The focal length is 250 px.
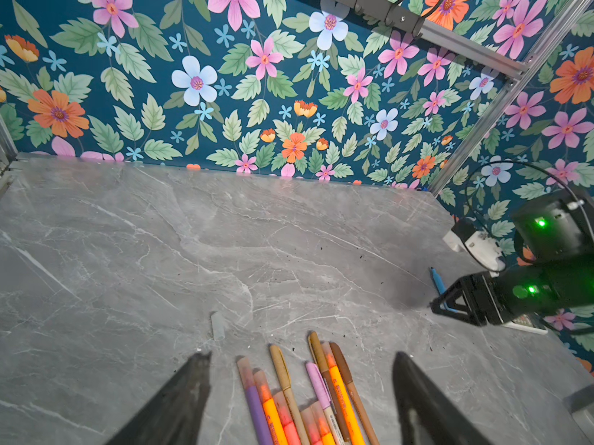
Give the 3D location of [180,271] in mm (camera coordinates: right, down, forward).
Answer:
(-196, 78, 424)

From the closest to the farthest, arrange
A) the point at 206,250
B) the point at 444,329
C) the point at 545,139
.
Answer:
the point at 206,250 → the point at 444,329 → the point at 545,139

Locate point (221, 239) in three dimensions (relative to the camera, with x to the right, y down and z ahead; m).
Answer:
(-0.149, 0.032, 0.493)

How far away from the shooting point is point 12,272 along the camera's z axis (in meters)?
0.352

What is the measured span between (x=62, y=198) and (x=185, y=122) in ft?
0.871

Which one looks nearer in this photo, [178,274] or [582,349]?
[178,274]

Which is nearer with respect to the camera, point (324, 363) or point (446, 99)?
point (324, 363)

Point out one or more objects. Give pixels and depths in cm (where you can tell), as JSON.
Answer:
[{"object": "uncapped light blue pen", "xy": [437, 281], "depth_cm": 58.1}, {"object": "white remote", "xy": [525, 323]}]

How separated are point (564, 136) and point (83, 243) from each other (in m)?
1.084

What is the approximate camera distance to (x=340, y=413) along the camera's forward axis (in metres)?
0.342

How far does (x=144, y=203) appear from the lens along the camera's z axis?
500mm

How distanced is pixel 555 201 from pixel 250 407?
1.403 ft

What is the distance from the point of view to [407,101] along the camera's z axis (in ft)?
2.250

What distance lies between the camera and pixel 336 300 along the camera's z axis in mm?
473

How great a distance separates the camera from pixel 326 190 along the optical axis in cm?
72.2

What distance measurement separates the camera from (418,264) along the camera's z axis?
61.8 centimetres

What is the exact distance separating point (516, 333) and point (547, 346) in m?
0.074

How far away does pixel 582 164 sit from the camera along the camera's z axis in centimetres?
60.0
